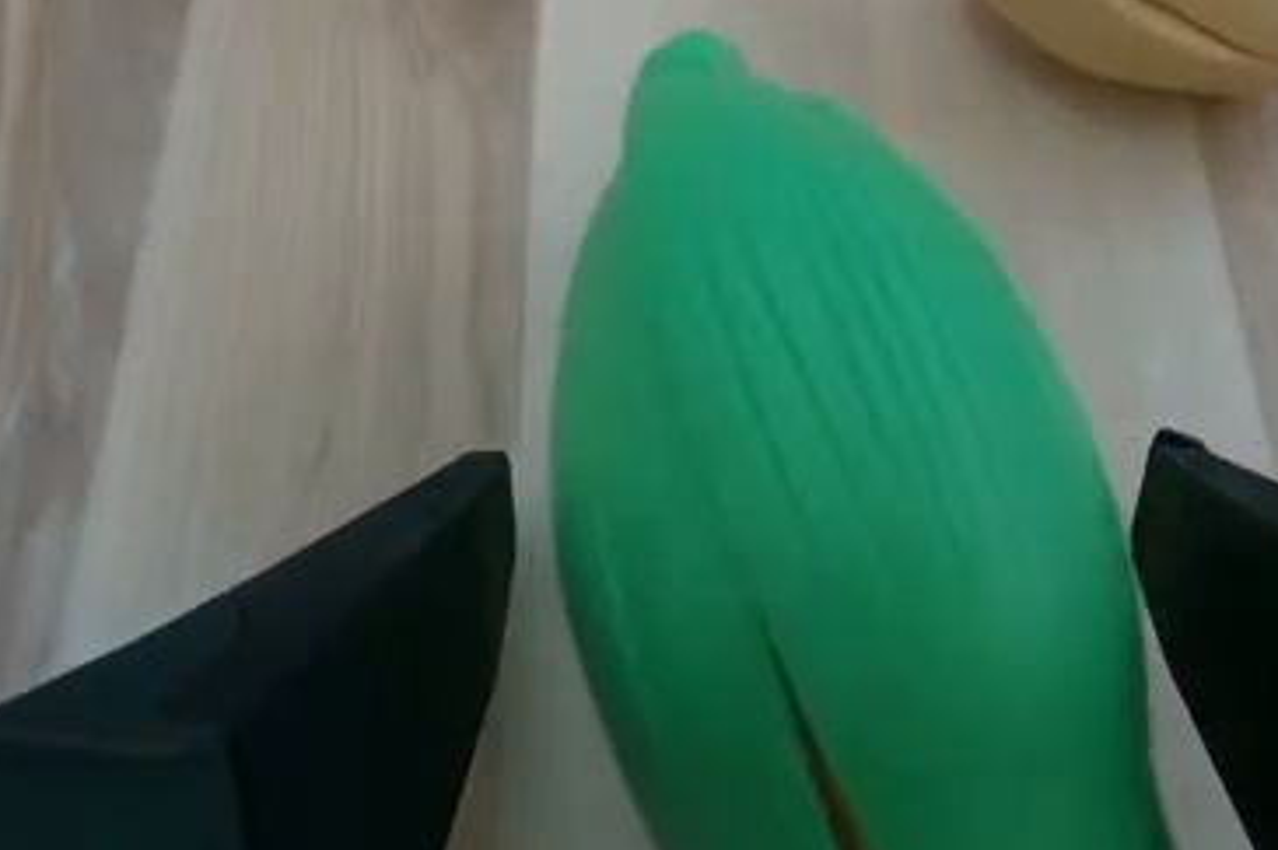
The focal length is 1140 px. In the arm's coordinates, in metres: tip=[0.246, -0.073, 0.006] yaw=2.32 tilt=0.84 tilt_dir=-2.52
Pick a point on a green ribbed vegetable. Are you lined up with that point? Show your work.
Green ribbed vegetable: at (852, 585)
Spot straight below the gripper: (816, 497)
Offset right in the image ≈ -0.002 m
Offset up in the image ≈ -0.014 m
Image right, in the arm's axes = (cos(yaw), sin(yaw)) = (cos(2.32), sin(2.32)) = (-0.681, 0.732)
Image up, in the arm's axes = (-sin(yaw), cos(yaw)) = (-0.732, -0.681)
Move = offset right × image right + offset up × image up = -0.002 × (-0.681, 0.732) + (-0.014) × (-0.732, -0.681) = (0.012, 0.008) m
New position = tip + move = (0.246, -0.073) + (0.012, 0.008) = (0.258, -0.065) m
Distance to move = √(0.012² + 0.008²) = 0.014 m
Lined up (within 0.02 m)? 0.014 < 0.02, so yes
